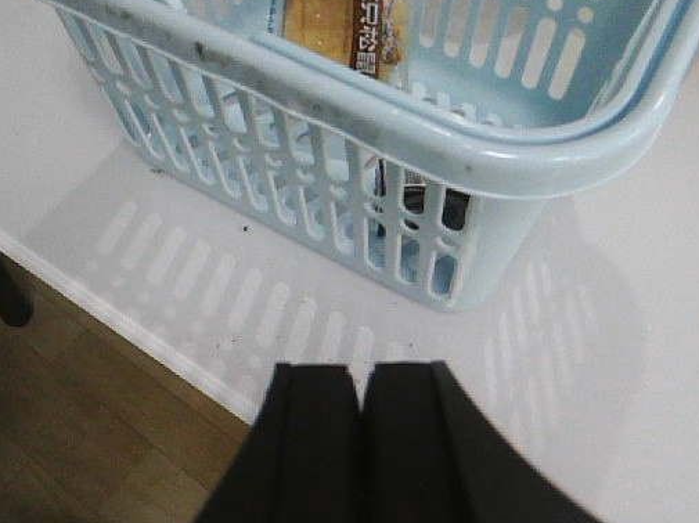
In the actual world, point column 584, row 479 is how far from point column 158, row 309? (Unit: cm) Digits only. 25
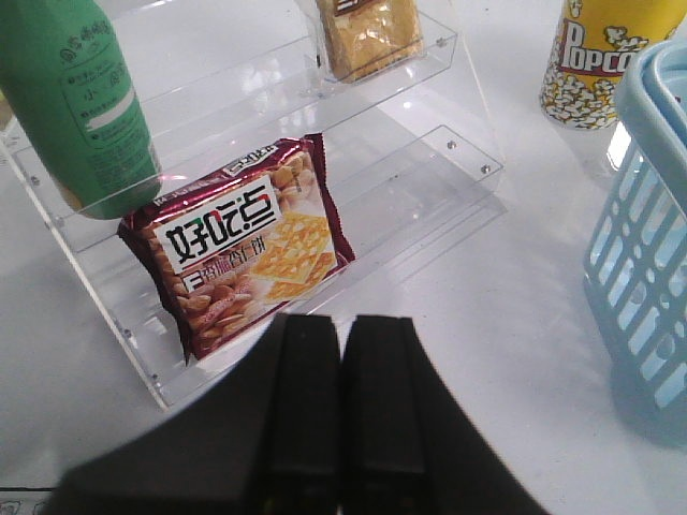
In the actual world, point column 429, row 412 is how far from point column 82, row 475? (Unit: cm) Digits only. 5
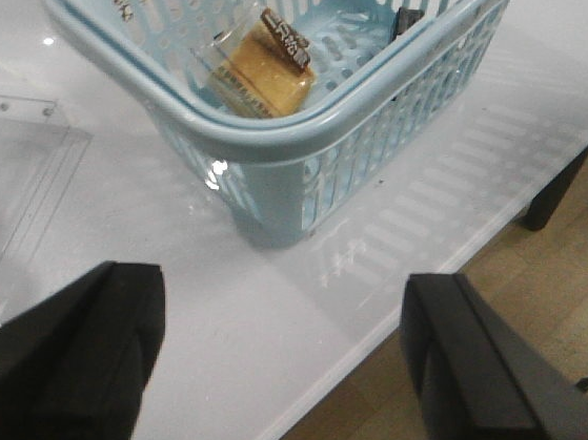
In the actual world, point column 338, row 104 is how far from point column 482, row 106? (Unit: cm) Digits only. 28
